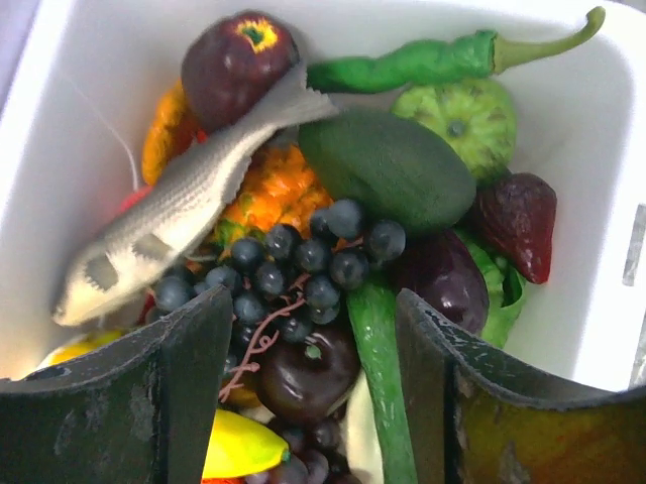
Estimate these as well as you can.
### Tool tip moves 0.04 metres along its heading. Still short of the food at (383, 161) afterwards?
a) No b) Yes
b)

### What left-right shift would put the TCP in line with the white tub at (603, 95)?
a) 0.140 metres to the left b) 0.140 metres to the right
b)

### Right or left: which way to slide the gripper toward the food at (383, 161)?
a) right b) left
a)

